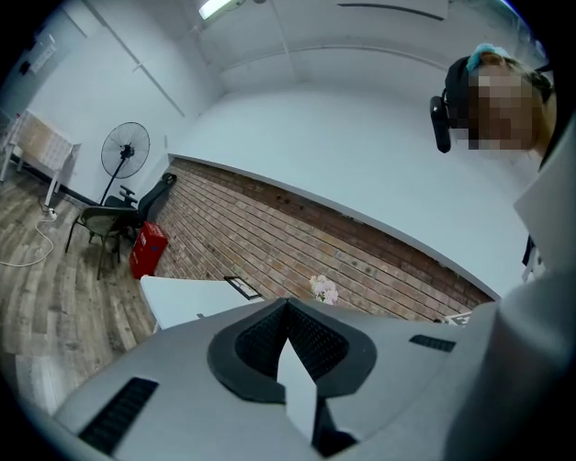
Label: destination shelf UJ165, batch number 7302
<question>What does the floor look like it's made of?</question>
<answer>Wood or wood-look planks</answer>
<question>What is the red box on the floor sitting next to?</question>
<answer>The red box is next to the chairs.</answer>
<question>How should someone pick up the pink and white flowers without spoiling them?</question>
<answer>Gently, by the base or stems</answer>
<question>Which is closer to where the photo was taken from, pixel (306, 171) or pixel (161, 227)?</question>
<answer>pixel (306, 171)</answer>
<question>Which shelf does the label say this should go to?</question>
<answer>It should go to shelf UJ165.</answer>
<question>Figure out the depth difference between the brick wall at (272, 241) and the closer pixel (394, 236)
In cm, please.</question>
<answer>23.7</answer>
